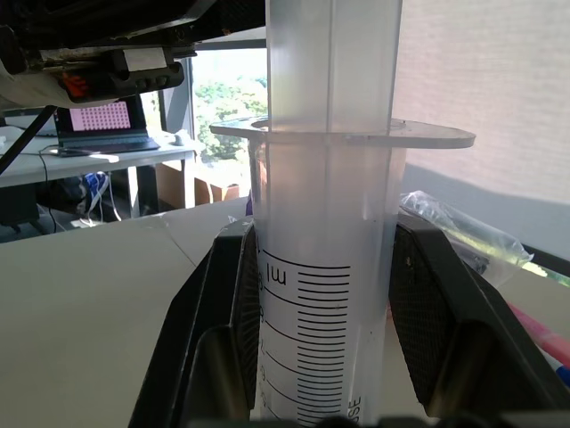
1. Tell me how far into the scene the point at (438, 101) sits, measured from the camera. Answer in cm. Use a full sentence.
Looking through the camera, the point at (438, 101) is about 74.8cm away.
2. Tell me how far into the scene the point at (457, 363) sits, measured from the camera. Answer in cm. Use a full sentence.
Looking through the camera, the point at (457, 363) is about 6.1cm away.
3. Tell me how far into the scene the point at (432, 213) sits, measured from the camera. Answer in cm. Use a full sentence.
Looking through the camera, the point at (432, 213) is about 49.0cm away.
4. Tell me how far into the scene the point at (329, 234) sits, measured from the camera. Answer in cm. Use a full sentence.
Looking through the camera, the point at (329, 234) is about 7.6cm away.
